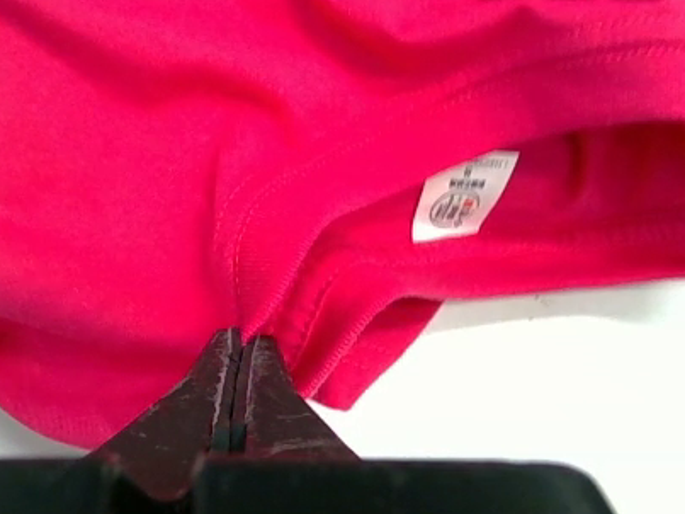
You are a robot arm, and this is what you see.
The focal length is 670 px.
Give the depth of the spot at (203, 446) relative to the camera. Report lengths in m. 0.082 metres
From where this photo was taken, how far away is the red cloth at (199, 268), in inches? 7.0 inches
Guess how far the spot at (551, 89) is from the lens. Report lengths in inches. 7.1 inches
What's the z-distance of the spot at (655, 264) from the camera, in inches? 8.8 inches
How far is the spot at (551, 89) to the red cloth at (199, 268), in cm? 10.4 centimetres
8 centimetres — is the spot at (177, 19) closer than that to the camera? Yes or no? no
